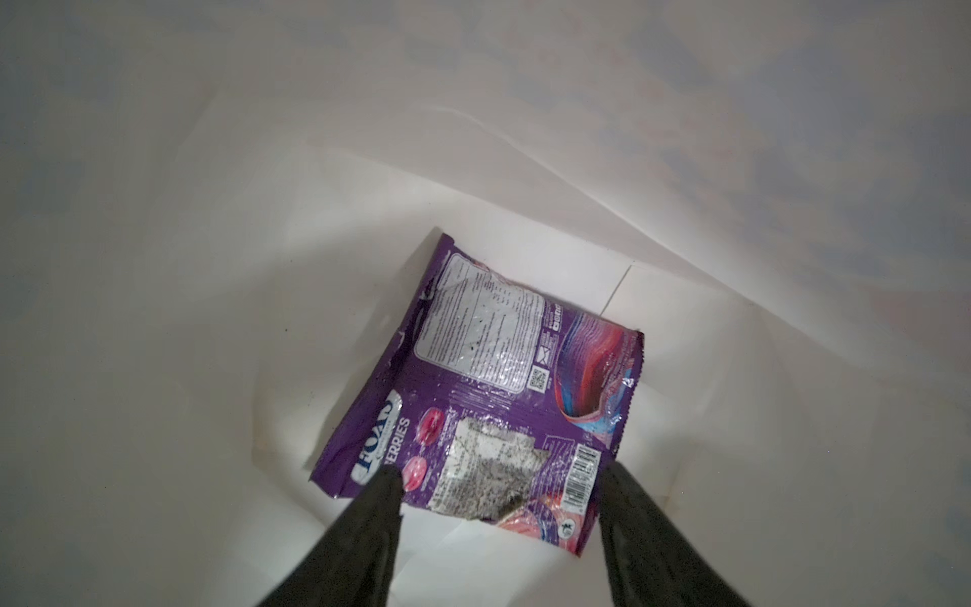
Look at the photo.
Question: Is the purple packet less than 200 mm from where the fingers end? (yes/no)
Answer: yes

